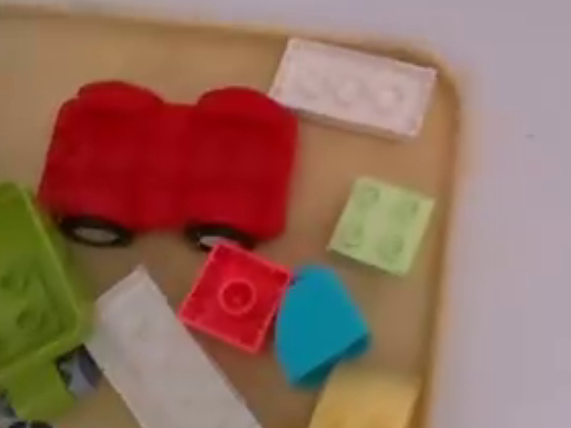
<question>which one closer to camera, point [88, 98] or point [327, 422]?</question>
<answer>Point [327, 422] is in front.</answer>
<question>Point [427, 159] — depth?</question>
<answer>I'd say 326 mm.</answer>
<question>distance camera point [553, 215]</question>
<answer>About 312 mm from the camera.</answer>
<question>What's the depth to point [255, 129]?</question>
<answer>319 mm.</answer>
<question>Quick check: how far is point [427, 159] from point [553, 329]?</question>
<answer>Just about 86 mm.</answer>
